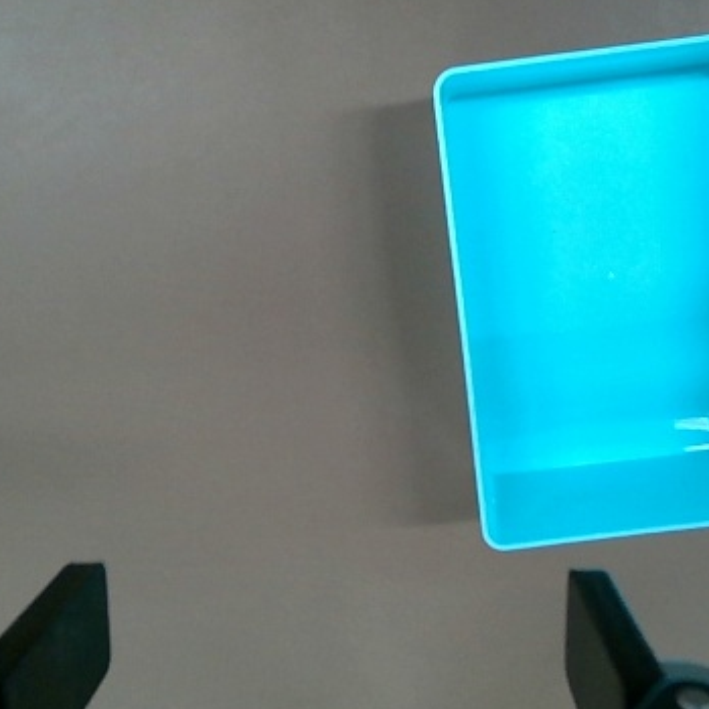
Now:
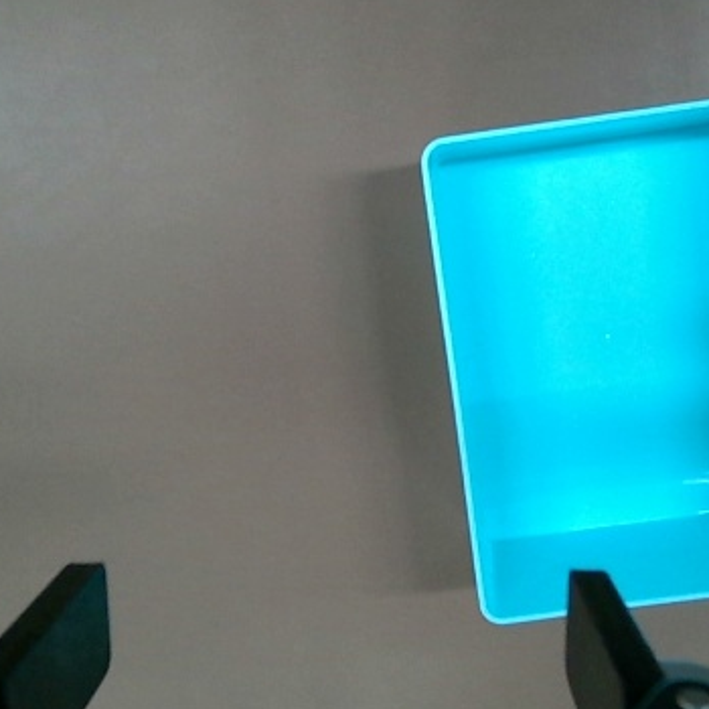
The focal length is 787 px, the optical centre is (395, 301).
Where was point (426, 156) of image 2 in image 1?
[437, 88]
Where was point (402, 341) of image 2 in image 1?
[409, 277]
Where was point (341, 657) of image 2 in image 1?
[344, 586]
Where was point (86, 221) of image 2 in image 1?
[95, 153]
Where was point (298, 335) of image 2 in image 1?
[306, 269]
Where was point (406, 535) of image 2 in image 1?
[410, 469]
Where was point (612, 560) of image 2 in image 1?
[612, 492]
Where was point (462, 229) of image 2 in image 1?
[471, 166]
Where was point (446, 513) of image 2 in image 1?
[450, 447]
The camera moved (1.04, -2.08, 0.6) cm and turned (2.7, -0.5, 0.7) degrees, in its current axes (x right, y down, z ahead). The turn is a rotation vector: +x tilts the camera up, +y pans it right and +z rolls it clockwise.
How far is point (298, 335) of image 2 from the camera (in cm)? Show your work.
Same point in image 1: (306, 269)
Lens distortion: small
With the camera's turn undone = (306, 269) rotated by (-2.7, 0.5, -0.7) degrees = (313, 307)
Disparity in y = 307 − 335 = -28 px
Pixels from centre = 307 − 301 = 6 px
Depth = (focal length × move down − pixels from centre × move ahead) / disparity = (787 × (-2.08) − 6 × 0.6) / (-28) = (-1636.96 − 3.6) / (-28) = -1640.56 / (-28) = 58.6 cm
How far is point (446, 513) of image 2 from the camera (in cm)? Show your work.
Same point in image 1: (450, 447)
Lens distortion: small
With the camera's turn undone = (450, 447) rotated by (-2.7, 0.5, -0.7) degrees = (460, 485)
Disparity in y = 485 − 513 = -28 px
Pixels from centre = 485 − 301 = 184 px
Depth = (focal length × move down − pixels from centre × move ahead) / disparity = (787 × (-2.08) − 184 × 0.6) / (-28) = (-1636.96 − 110.4) / (-28) = -1747.36 / (-28) = 62.4 cm
